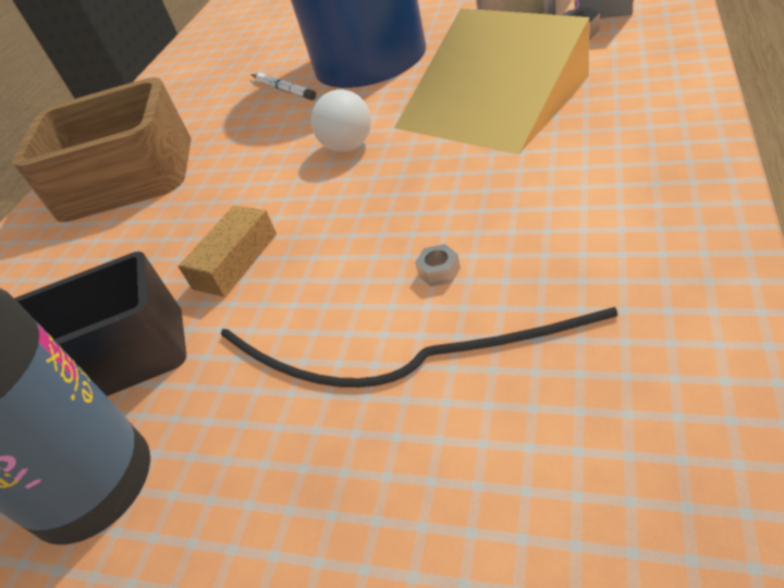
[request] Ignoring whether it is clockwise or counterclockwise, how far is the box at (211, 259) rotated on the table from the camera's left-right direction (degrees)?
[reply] 64 deg
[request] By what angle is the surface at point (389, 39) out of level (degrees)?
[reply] 90 deg
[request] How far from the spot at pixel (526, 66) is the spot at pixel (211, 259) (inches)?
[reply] 9.2 inches
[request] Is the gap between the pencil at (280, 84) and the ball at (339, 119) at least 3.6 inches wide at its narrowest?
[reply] no
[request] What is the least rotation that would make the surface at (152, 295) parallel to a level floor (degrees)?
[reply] 90 deg
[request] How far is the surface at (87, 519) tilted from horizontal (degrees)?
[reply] 90 deg
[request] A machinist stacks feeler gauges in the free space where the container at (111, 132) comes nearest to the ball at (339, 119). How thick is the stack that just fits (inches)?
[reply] 4.0 inches
